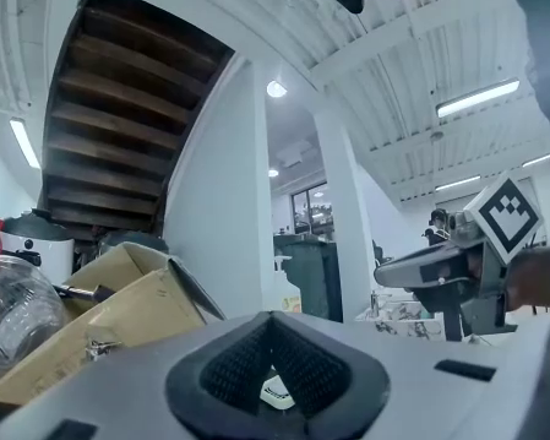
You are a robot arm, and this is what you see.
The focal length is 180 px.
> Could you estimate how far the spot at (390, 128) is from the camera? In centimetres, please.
Approximately 231.5 cm.
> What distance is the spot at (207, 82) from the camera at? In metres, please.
Approximately 1.328 m.
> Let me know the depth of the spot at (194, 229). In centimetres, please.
Approximately 137.2 cm.
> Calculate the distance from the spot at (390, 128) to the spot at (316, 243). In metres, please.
Approximately 2.331 m.
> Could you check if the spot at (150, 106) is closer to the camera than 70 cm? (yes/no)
No.
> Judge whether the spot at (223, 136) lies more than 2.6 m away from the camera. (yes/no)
No.
